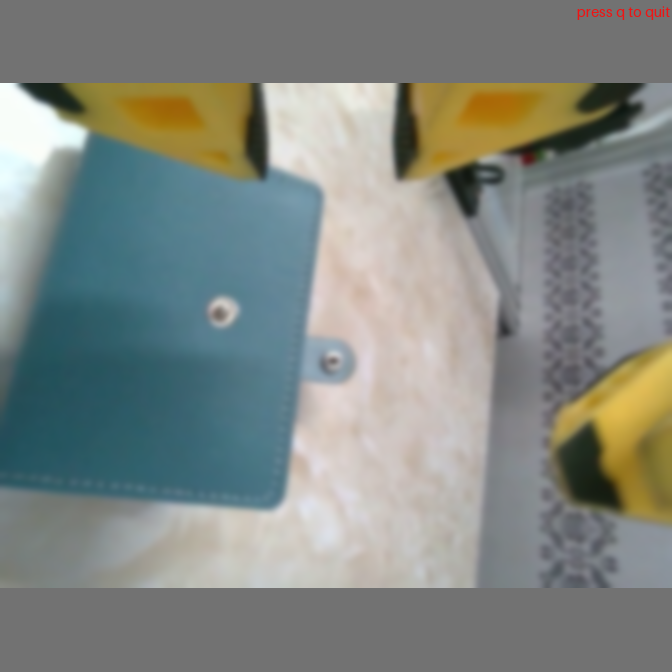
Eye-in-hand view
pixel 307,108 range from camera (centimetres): 24
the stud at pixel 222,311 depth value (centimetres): 13
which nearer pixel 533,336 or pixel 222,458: pixel 222,458
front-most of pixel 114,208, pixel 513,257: pixel 114,208
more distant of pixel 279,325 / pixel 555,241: pixel 555,241
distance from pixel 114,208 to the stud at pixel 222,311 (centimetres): 4
